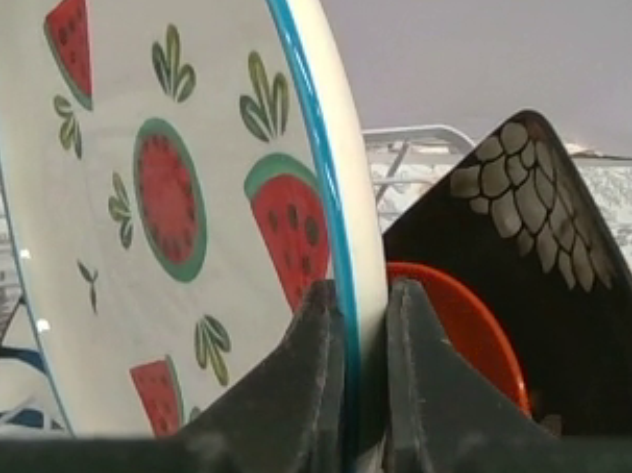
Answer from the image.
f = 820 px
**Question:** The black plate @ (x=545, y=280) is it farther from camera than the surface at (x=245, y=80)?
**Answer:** yes

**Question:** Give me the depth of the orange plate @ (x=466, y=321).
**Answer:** around 35.5 cm

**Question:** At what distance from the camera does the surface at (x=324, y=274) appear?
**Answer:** around 15.4 cm

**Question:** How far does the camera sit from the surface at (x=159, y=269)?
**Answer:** around 22.0 cm

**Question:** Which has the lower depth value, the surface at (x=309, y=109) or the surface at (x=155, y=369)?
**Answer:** the surface at (x=309, y=109)

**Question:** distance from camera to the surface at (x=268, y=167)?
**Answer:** around 16.7 cm

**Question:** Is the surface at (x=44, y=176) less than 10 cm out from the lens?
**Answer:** no

